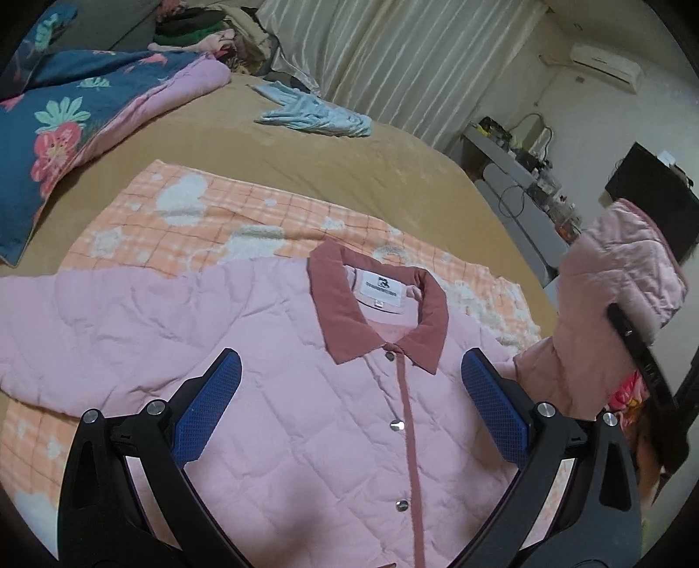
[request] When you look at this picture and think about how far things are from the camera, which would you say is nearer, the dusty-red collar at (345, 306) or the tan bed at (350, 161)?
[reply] dusty-red collar
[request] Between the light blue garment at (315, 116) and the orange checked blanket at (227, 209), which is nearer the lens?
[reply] orange checked blanket
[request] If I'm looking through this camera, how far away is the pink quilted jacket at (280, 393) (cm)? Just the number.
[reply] 24.7
